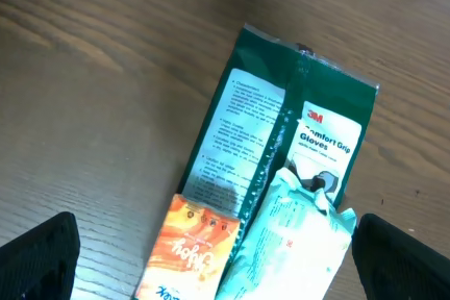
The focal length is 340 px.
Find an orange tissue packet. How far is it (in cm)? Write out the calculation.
Location: (189, 257)
Edge pixels: (154, 245), (222, 271)
Span in pixels = √((222 − 154)² + (271 − 245)²) = 73 px
Physical span ≈ 5.0 cm
Depth = focal length × physical span ÷ span in pixels = 340 × 5.0 ÷ 73 = 23.3 cm
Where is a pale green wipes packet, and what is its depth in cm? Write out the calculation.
Location: (296, 244)
Edge pixels: (248, 232), (333, 274)
Span in pixels = √((333 − 248)² + (274 − 232)²) = 95 px
Physical span ≈ 7.2 cm
Depth = focal length × physical span ÷ span in pixels = 340 × 7.2 ÷ 95 = 25.8 cm
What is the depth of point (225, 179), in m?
0.272
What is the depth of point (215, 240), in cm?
23.4
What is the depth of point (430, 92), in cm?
33.0
